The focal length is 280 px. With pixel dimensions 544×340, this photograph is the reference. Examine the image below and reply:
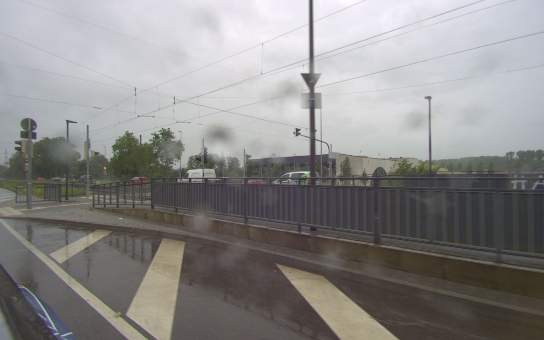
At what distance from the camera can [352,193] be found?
1411 centimetres

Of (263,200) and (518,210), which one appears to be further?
(263,200)

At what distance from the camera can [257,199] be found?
5791 mm

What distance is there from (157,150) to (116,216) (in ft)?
184

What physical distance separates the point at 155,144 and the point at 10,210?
48.8m

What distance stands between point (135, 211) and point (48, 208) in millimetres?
6387

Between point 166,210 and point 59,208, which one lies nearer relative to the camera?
point 166,210

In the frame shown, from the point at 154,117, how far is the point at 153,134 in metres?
40.3

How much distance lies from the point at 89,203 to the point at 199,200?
34.3 ft

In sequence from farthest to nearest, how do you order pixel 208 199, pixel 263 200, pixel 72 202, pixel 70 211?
1. pixel 72 202
2. pixel 70 211
3. pixel 208 199
4. pixel 263 200

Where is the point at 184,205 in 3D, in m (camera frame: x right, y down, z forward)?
(-2.27, 0.97, 7.65)

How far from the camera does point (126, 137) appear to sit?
248 feet

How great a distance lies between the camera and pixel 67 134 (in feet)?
54.5

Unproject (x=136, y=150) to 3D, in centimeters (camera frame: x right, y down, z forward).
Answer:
(-3083, -431, 6622)

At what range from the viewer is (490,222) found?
3313 millimetres

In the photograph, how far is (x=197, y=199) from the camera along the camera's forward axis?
725 centimetres

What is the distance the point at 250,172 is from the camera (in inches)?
2369

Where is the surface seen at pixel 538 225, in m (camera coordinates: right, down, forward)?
(2.89, 0.58, 3.02)

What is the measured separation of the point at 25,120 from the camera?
12.9 m

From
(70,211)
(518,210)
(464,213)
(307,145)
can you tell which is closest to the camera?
(518,210)

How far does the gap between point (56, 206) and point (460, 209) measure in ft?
53.5

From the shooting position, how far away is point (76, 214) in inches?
404

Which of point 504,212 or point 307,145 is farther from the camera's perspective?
point 307,145
